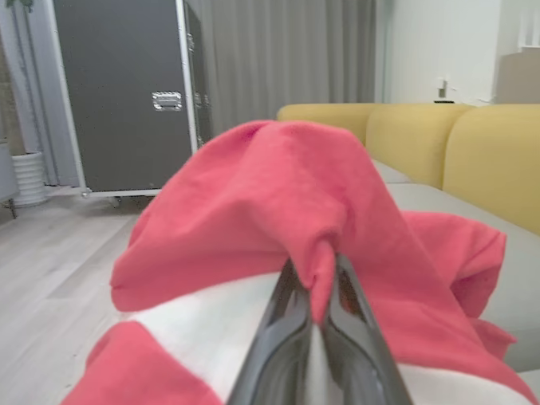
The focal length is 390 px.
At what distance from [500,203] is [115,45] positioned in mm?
2142

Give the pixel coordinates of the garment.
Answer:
(275,186)

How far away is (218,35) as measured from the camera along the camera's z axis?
340.1cm

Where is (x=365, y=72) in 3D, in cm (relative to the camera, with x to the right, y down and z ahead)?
(85.8, -115.5, 349.9)

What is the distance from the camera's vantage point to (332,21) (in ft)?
11.147

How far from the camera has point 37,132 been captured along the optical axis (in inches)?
133.53

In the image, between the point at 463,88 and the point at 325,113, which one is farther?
the point at 325,113

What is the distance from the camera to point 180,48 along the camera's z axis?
2350 millimetres

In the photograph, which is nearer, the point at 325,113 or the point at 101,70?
the point at 101,70

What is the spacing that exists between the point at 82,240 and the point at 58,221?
462mm

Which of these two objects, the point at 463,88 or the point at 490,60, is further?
the point at 463,88

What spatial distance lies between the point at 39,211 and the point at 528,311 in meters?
2.895

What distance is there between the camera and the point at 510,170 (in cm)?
115.6

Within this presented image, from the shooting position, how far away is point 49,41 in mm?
3283

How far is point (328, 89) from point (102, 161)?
198.7 centimetres

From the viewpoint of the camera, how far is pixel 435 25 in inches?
90.25

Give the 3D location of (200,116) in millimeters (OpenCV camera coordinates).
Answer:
(-456, -571, 2743)

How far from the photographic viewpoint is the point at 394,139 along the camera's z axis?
84.08 inches
